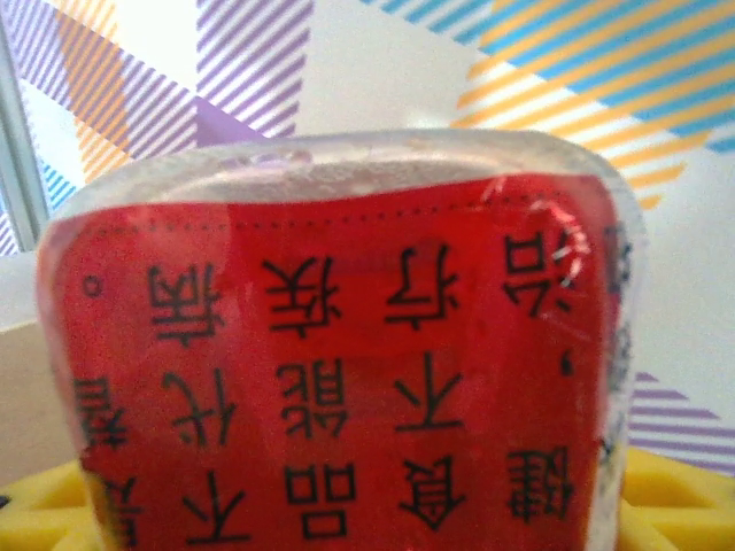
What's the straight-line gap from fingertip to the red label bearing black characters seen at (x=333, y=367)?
4.5 centimeters
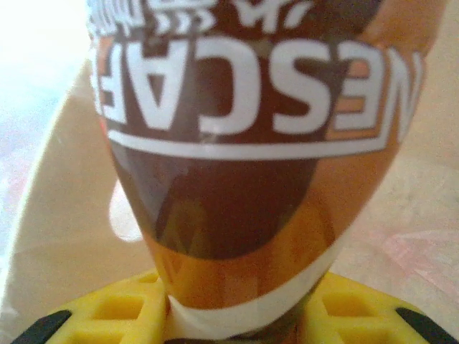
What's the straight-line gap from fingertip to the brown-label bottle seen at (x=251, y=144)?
6.1 centimeters
